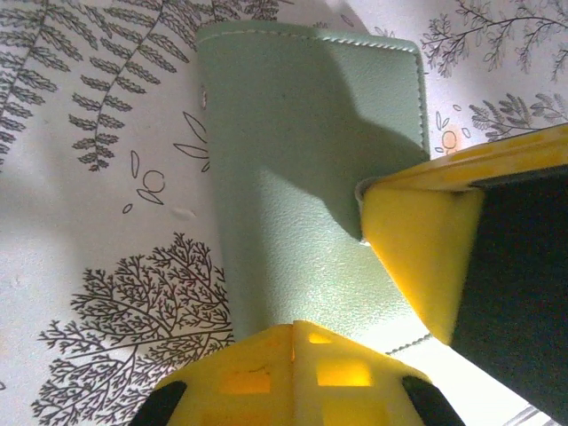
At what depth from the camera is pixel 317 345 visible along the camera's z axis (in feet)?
0.253

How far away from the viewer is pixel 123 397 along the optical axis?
9.2cm

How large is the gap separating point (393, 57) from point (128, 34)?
78mm

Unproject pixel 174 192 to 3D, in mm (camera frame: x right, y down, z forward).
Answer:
(-31, -6, 96)

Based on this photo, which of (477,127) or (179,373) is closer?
(179,373)

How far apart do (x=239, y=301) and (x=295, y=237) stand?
0.024 meters

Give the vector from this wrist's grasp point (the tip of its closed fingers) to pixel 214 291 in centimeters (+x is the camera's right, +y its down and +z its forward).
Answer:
(-2.3, -1.1, 0.9)

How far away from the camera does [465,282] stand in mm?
67

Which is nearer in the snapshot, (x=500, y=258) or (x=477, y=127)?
(x=500, y=258)

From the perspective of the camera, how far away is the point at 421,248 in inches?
2.94

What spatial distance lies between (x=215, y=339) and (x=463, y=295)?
7.0 cm

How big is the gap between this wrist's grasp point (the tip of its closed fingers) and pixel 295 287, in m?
0.014

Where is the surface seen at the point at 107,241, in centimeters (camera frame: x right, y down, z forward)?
(-4.6, 0.7, 8.9)

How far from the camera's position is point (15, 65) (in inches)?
3.07

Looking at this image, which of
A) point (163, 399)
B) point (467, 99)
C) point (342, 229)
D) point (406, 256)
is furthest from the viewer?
point (467, 99)

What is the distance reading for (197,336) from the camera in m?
0.101

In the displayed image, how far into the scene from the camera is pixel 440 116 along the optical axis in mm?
144

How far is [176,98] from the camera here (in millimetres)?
95

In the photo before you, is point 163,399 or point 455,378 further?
point 455,378

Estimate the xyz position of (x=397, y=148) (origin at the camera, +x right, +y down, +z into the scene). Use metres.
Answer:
(0.034, -0.020, 0.108)

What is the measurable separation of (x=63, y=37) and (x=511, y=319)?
0.376ft

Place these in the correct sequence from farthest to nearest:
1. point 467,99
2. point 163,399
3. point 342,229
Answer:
point 467,99, point 342,229, point 163,399

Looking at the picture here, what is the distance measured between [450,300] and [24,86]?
0.105 metres

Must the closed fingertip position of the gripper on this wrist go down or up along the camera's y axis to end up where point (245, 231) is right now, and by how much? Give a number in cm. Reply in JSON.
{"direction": "up", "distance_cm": 3.0}

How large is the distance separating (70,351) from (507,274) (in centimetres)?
10.0

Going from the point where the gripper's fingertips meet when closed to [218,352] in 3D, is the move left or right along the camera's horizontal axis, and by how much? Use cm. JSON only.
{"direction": "left", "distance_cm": 1.7}

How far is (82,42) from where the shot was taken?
0.275 feet
